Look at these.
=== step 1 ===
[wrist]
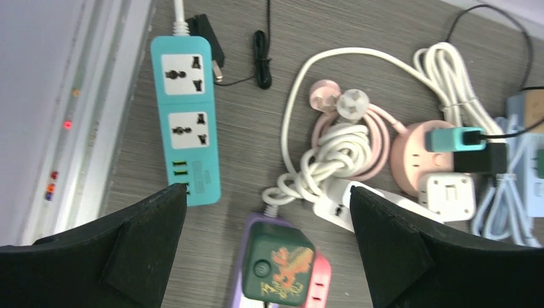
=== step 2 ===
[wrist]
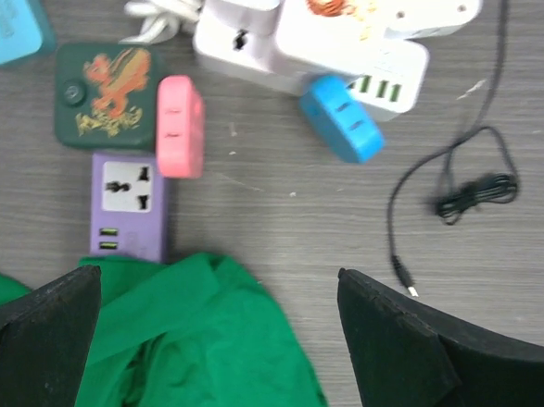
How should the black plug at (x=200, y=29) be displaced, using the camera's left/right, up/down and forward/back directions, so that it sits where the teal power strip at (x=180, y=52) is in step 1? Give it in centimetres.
0.5 cm to the left, then 4.1 cm down, then 4.7 cm back.
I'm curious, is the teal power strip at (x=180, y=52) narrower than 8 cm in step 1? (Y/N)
Y.
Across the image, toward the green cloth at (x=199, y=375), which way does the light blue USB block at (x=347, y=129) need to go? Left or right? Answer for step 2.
Left.
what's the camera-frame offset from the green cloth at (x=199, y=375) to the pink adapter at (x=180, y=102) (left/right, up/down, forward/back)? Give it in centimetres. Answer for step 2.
0.6 cm to the left, then 17.5 cm up, then 7.7 cm back.
